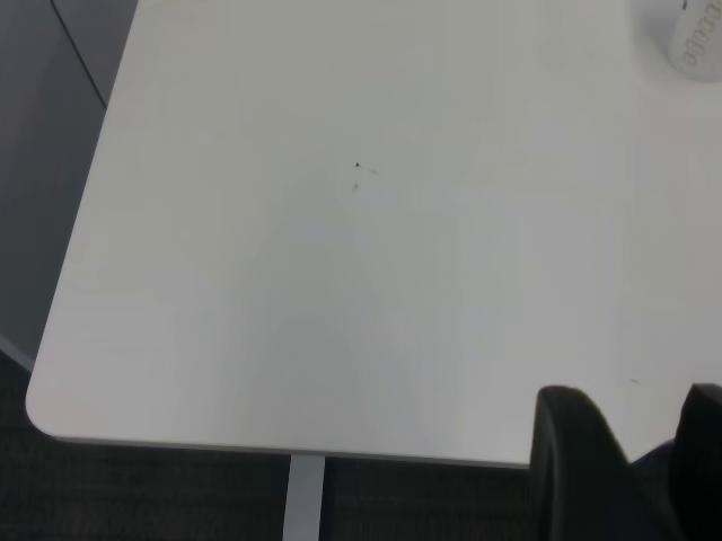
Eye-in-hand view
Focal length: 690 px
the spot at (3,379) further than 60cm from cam Yes.
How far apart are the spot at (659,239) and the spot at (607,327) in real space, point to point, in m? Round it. I'd say 0.09m.
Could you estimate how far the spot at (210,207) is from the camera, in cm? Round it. Approximately 54cm.
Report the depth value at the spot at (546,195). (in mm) Approximately 545mm.
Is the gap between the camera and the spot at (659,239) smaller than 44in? Yes.
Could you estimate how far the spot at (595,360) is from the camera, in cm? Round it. Somewhere near 48cm.
